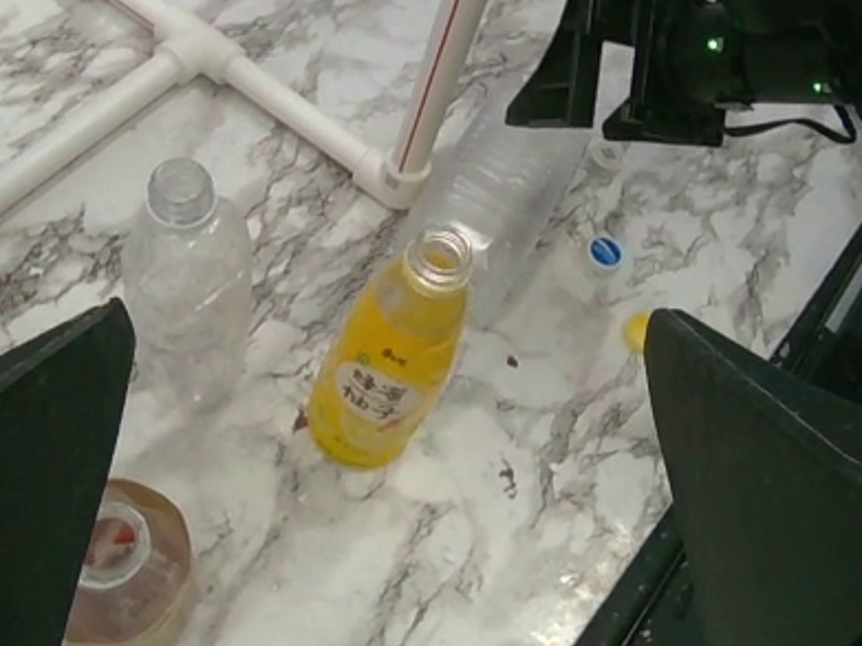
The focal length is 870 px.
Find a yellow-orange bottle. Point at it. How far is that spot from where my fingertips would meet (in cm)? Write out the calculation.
Where the fingertips would meet: pixel (386, 327), depth ~ 14.9 cm
Yellow-orange bottle: pixel (384, 360), depth ~ 42.0 cm
Forward = object depth - fingertip depth = 42.0 - 14.9 = 27.1 cm
Right of the fingertips ~ -1.3 cm
Down from the fingertips ~ 5.0 cm
Distance = sqrt(forward**2 + right**2 + down**2) = sqrt(27.1**2 + (-1.3)**2 + 5.0**2) = 27.6 cm
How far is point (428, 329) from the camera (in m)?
0.397
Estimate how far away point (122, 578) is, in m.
0.319
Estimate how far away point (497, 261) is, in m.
0.597
